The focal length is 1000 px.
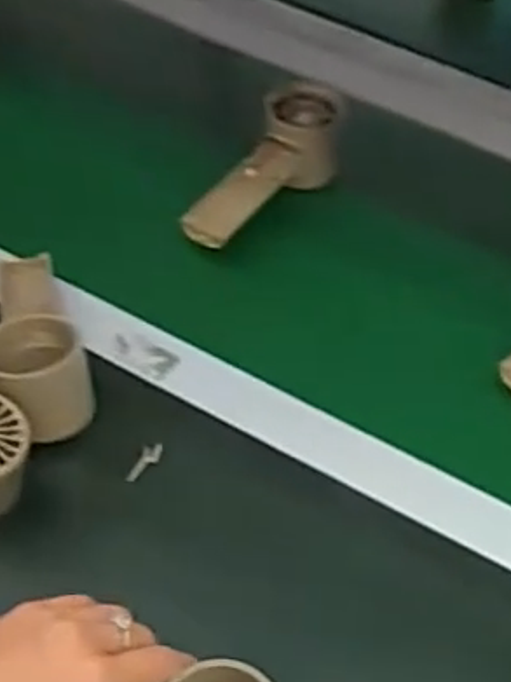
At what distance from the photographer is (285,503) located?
1.890ft

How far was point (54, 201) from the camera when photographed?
0.912 meters

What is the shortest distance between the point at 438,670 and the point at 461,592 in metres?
0.046

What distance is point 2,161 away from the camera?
912 mm

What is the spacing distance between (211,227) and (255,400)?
138 mm

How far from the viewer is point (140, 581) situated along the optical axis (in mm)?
554

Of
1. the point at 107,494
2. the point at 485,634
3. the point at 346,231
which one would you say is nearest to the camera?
the point at 485,634

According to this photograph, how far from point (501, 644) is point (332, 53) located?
21.80 inches

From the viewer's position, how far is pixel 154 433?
0.598m

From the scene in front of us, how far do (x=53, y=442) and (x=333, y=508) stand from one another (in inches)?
6.54

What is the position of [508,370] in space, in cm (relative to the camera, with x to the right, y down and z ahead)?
(15.5, 1.8, 60.7)

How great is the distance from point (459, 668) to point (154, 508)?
0.638ft

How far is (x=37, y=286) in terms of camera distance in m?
0.681

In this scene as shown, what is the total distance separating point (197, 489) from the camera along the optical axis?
581mm

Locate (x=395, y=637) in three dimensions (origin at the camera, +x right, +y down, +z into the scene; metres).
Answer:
(0.076, 0.162, 0.533)

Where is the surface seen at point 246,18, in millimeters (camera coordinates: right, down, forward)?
(-6, -281, 927)

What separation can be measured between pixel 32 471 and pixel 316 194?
310mm

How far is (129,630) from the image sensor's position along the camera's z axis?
45.3 cm

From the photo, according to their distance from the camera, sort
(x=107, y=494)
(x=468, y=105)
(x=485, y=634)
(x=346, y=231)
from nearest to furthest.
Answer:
(x=485, y=634), (x=107, y=494), (x=346, y=231), (x=468, y=105)

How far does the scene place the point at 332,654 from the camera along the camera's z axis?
1.742 feet

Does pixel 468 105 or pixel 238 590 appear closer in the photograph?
pixel 238 590

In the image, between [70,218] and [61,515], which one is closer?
[61,515]

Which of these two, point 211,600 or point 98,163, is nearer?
point 211,600
